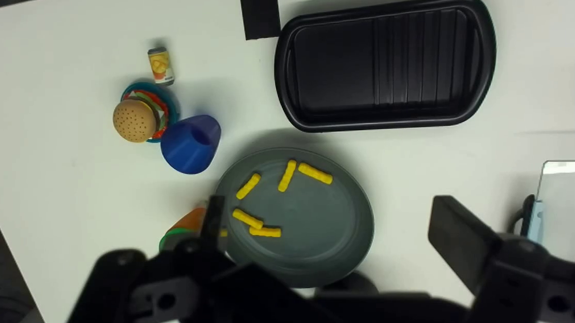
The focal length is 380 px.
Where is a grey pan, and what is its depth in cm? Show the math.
Position in the image: (321, 213)
Edge pixels: (228, 229), (369, 204)
Span in the image = √((369 − 228)² + (229 − 204)²) = 143 px
Real span ≈ 23.3 cm
Distance from the camera = focal length × real span ÷ span in the image = 380 × 23.3 ÷ 143 = 61.9 cm
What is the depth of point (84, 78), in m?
0.609
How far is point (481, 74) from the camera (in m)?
0.445
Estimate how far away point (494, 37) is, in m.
0.430
